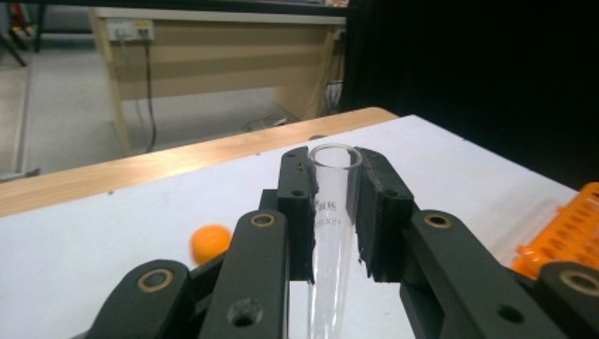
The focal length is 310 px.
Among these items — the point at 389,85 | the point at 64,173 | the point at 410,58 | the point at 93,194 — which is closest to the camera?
the point at 93,194

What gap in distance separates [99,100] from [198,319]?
259.5cm

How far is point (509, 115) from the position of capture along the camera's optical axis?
3.429 feet

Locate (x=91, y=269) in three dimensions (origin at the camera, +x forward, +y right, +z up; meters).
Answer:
(0.271, -0.186, -0.089)

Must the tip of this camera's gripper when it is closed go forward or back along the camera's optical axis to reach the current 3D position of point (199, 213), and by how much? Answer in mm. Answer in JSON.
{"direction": "forward", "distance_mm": 235}

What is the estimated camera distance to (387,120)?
68.6 cm

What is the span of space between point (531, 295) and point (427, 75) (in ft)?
4.653

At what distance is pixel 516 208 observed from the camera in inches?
16.78

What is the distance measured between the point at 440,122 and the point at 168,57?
1241 millimetres

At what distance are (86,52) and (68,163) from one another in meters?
2.257

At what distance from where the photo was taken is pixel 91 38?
3.399m

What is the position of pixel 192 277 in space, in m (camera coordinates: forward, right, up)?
(0.068, -0.024, -0.024)

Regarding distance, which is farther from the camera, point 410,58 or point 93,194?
point 410,58

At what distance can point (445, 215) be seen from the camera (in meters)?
0.075

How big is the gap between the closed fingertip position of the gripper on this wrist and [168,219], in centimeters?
27.5

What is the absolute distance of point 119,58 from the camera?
1.308 meters

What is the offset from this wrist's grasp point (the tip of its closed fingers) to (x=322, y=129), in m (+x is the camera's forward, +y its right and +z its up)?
(0.504, 0.037, 0.083)

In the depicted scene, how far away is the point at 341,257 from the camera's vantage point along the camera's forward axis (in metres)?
0.096

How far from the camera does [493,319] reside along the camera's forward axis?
1.83 inches

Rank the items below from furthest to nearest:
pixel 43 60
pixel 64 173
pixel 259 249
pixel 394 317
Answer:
pixel 43 60, pixel 64 173, pixel 394 317, pixel 259 249

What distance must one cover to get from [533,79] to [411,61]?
1.687 feet

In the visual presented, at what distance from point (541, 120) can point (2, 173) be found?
217.0 centimetres

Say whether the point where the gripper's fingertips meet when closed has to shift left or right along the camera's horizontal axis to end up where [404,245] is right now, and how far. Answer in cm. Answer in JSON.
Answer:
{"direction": "right", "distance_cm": 1.7}

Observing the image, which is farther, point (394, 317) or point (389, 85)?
point (389, 85)

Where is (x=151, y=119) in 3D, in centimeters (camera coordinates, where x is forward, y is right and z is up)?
(150.3, -72.5, 24.7)

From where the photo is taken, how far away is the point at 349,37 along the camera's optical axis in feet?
4.907

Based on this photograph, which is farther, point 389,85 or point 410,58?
point 389,85
